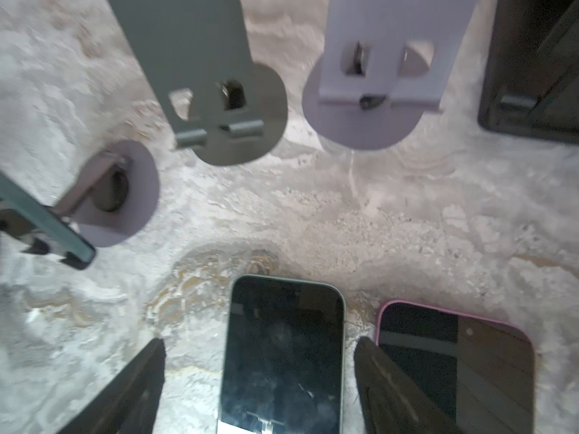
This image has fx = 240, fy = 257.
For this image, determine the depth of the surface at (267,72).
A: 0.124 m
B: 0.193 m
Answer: B: 0.193 m
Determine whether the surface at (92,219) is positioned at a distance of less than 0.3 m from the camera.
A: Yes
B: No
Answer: A: Yes
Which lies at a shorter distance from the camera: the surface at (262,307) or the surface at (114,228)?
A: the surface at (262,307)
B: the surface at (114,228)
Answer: A: the surface at (262,307)
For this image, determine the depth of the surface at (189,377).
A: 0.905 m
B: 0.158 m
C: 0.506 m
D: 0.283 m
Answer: B: 0.158 m
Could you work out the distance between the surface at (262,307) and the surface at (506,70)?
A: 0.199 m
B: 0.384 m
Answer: A: 0.199 m
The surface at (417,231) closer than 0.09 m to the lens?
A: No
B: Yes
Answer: A: No
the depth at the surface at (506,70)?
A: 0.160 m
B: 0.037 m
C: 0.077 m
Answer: A: 0.160 m
